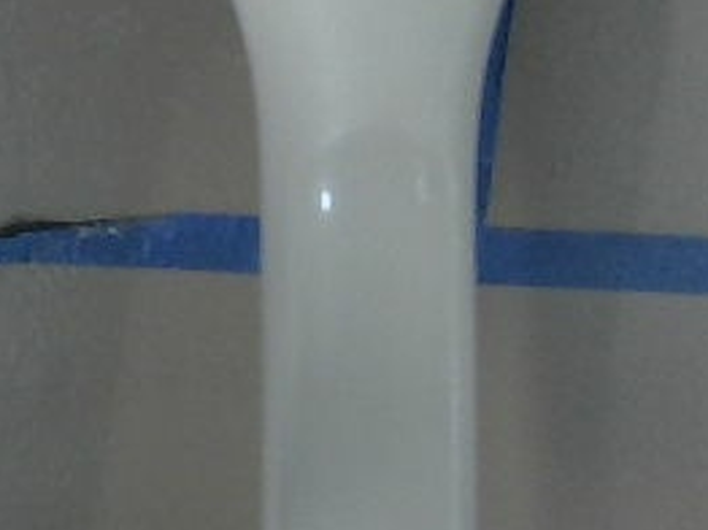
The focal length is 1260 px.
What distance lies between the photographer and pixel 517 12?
184 mm

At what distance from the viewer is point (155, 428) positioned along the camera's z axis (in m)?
0.208

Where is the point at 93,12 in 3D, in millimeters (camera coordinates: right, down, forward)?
(-38, -37, 179)

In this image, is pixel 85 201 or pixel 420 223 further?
pixel 85 201

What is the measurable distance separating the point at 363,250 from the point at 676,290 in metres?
0.090

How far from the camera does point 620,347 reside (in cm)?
21.0

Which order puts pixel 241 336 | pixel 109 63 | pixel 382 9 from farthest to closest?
1. pixel 241 336
2. pixel 109 63
3. pixel 382 9

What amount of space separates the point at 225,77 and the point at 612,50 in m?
0.057

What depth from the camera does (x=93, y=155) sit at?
0.616 feet

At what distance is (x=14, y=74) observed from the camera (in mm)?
181

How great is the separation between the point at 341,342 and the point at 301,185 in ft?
0.056

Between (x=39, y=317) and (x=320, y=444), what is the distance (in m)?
0.079

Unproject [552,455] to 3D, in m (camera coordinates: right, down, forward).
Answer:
(0.033, 0.032, 0.217)

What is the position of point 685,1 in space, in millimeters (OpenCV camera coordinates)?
(48, -38, 187)

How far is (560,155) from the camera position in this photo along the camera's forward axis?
195 mm

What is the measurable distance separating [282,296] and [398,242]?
1.4 cm

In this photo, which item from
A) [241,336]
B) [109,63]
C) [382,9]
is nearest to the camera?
[382,9]

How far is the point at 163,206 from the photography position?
0.192 m

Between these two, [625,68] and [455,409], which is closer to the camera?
[455,409]

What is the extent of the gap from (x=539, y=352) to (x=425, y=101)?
0.087 metres

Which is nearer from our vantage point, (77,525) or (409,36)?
(409,36)

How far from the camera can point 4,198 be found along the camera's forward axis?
18.9cm

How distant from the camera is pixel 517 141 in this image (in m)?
0.193
